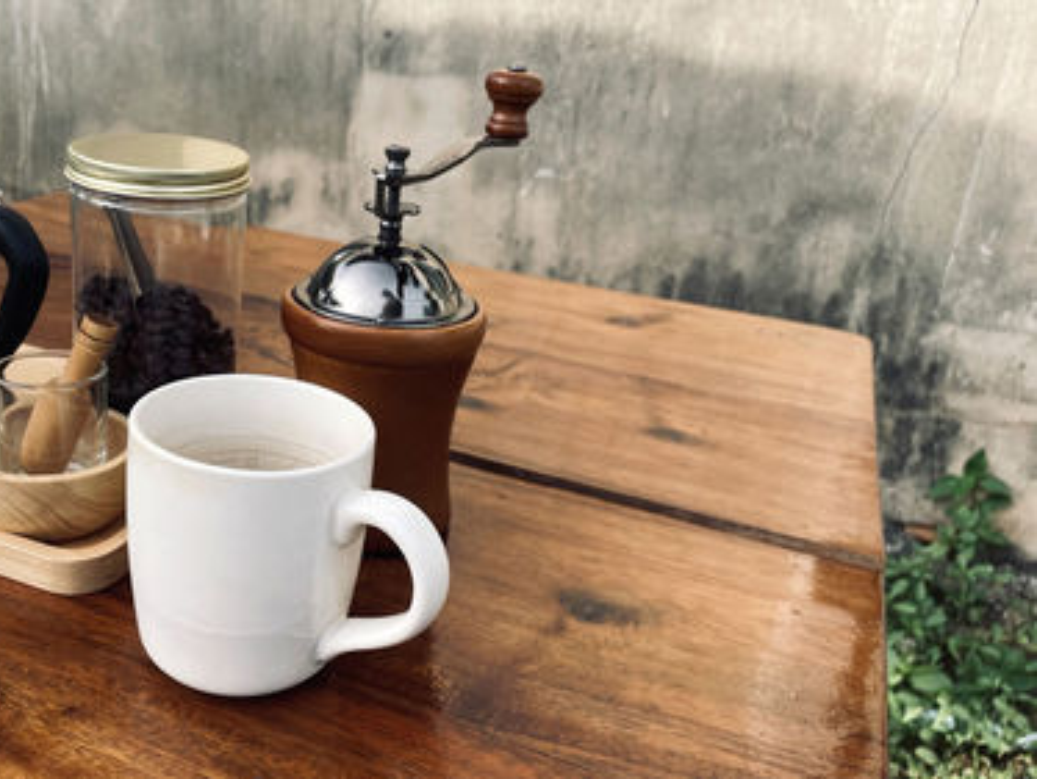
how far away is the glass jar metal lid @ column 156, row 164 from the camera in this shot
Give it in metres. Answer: Approx. 0.766 m.
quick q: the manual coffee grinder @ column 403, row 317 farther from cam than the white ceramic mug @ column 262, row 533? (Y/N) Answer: Y.
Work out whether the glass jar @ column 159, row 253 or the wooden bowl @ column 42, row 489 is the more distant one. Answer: The glass jar.
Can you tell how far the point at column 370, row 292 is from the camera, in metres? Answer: Approx. 0.677 m.
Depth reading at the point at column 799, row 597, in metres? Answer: Approx. 0.710 m.
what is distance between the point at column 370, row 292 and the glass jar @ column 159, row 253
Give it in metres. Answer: Approx. 0.158 m.
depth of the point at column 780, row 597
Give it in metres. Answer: Approx. 0.709 m.
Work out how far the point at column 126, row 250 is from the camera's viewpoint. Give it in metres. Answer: Approx. 0.789 m.
